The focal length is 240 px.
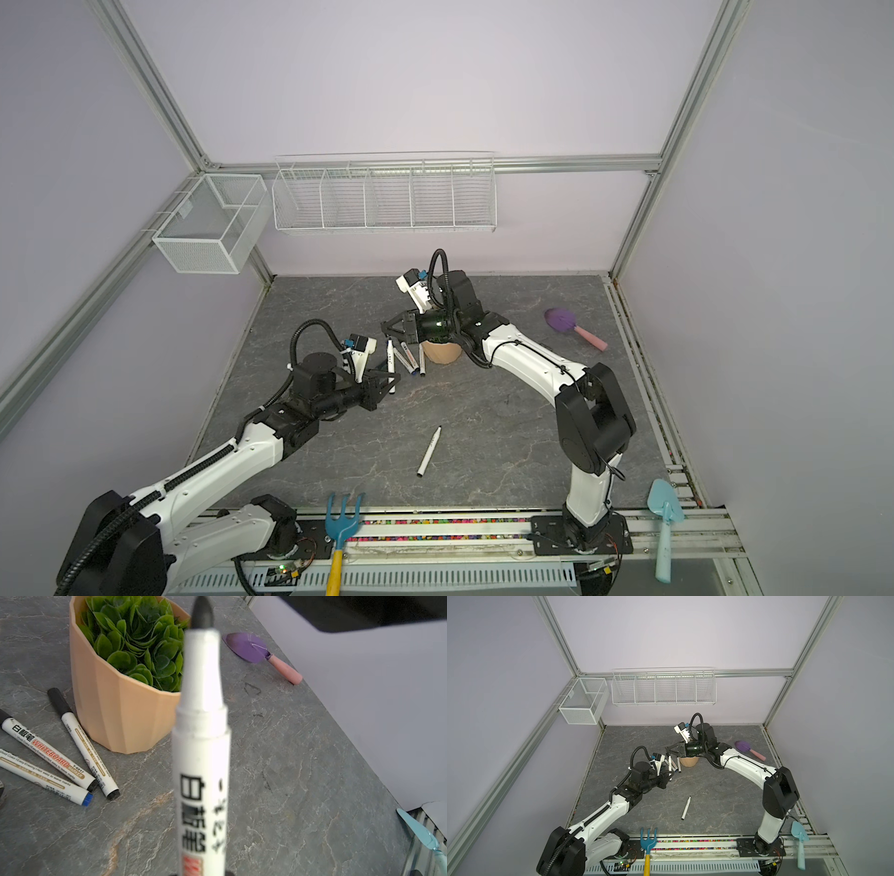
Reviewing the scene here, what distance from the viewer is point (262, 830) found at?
1.098 feet

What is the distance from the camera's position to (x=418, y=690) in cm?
58.5

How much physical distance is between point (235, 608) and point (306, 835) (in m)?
0.56

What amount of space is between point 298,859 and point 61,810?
0.992ft

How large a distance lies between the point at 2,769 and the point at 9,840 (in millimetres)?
63

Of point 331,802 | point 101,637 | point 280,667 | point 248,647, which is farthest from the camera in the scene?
point 280,667

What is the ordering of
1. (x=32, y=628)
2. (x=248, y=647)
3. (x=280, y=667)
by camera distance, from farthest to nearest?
(x=280, y=667), (x=248, y=647), (x=32, y=628)

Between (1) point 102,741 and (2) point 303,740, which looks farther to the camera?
(2) point 303,740

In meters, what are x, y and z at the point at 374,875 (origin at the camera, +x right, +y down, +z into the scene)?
(0.242, 0.213, 0.417)

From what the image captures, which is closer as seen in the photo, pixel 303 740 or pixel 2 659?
pixel 2 659

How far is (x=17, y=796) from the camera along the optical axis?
0.642ft

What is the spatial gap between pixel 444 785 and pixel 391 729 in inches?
6.29

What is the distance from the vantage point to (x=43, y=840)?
191 mm

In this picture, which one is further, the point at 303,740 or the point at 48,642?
the point at 303,740

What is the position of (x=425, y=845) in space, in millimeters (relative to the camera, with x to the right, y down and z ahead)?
(392, 202, 518)

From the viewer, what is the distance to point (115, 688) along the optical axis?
0.18 meters

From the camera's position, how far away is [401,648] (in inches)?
22.98

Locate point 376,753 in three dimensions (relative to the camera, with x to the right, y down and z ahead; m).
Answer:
(0.378, 0.043, 0.660)

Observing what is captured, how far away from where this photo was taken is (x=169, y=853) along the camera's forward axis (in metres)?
0.25

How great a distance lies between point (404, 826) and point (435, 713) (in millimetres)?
234

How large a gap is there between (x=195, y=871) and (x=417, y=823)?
2.177 ft

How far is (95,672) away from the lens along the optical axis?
179 mm

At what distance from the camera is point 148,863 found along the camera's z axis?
0.23 meters
